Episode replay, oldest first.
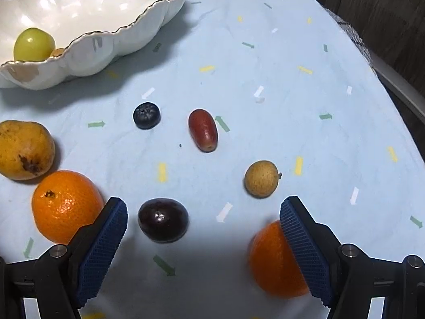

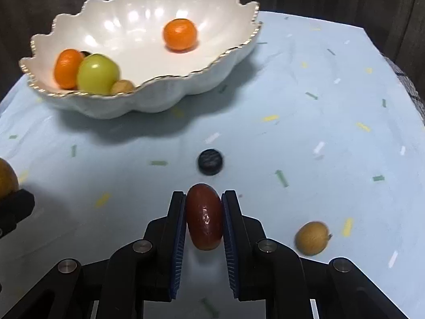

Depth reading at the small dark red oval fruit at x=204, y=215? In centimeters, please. 10.5 centimetres
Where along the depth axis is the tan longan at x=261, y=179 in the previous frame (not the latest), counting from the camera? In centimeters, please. 14.7 centimetres
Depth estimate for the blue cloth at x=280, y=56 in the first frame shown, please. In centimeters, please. 24.3 centimetres
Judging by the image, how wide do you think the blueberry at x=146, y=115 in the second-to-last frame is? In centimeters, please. 2.1 centimetres
